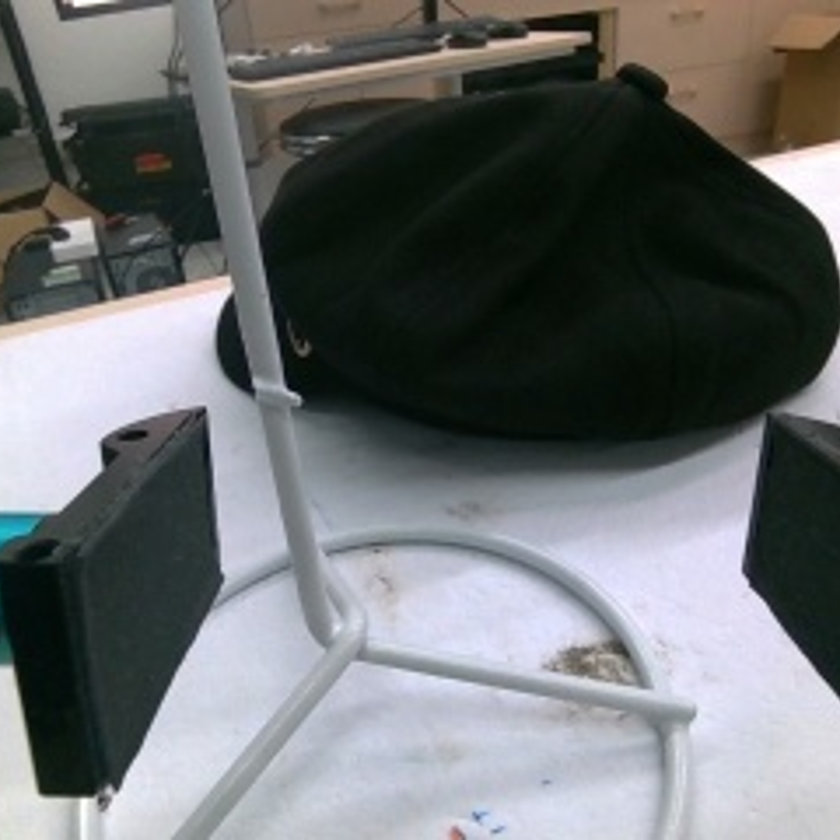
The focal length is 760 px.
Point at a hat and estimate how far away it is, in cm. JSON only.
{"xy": [551, 274], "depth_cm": 25.4}
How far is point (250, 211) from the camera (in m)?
0.12
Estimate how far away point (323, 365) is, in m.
0.31
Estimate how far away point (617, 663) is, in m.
0.19
